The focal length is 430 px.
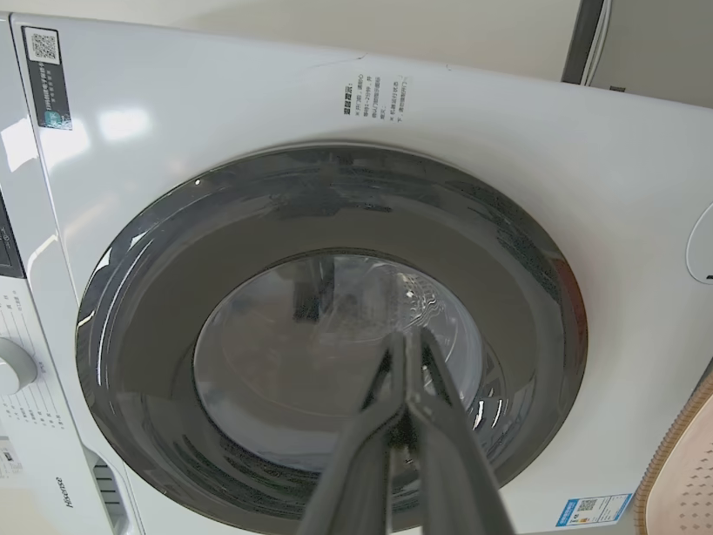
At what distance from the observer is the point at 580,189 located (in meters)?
0.38

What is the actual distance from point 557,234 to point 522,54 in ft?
2.01

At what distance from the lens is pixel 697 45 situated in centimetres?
58.6

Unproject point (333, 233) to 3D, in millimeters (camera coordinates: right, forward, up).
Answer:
(-18, 364, 29)

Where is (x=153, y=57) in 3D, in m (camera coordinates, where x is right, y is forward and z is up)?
(-0.144, 0.331, 0.149)

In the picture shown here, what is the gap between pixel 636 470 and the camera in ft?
1.70

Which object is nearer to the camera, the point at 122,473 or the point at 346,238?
the point at 346,238

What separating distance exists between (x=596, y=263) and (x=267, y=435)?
0.41 metres

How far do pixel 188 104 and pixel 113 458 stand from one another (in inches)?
16.45

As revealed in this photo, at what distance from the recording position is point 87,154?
14.24 inches

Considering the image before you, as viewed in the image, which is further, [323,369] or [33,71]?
[323,369]

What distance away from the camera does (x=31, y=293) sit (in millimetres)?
426

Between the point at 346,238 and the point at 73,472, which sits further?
the point at 73,472

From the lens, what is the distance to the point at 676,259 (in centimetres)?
41.0

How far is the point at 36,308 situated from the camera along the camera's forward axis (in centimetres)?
43.2

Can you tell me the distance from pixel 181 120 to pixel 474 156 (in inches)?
9.15

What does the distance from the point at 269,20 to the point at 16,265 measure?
0.62 meters

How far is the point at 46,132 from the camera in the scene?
357 millimetres

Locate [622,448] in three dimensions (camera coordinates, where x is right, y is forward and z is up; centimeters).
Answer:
(34.6, 50.3, -23.6)

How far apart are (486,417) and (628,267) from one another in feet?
0.72

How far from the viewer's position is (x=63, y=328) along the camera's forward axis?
17.22 inches
